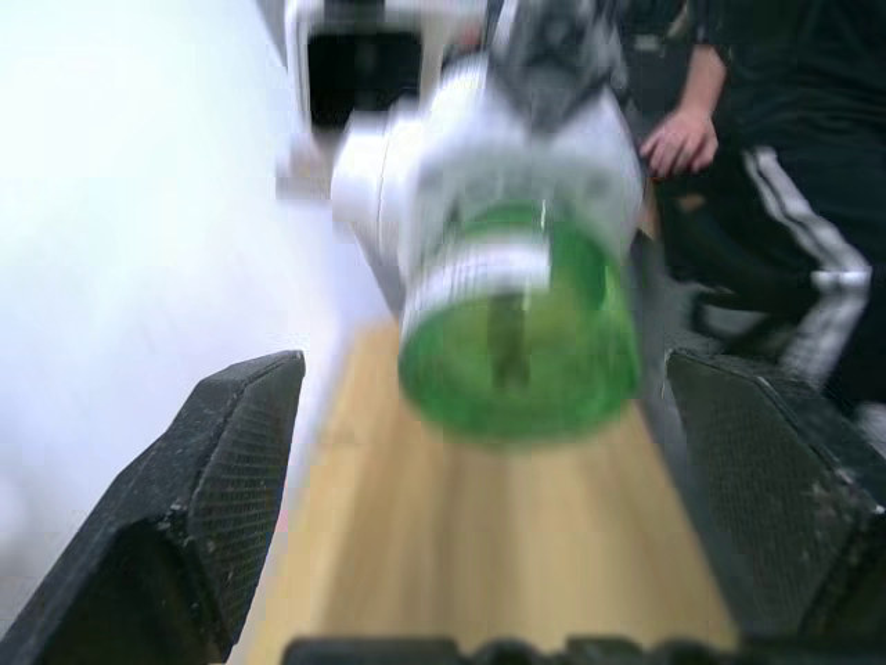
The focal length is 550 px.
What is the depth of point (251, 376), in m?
0.083
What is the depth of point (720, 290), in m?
0.964
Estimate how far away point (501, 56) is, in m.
0.129
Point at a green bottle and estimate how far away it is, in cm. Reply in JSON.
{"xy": [493, 377], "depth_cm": 11.3}
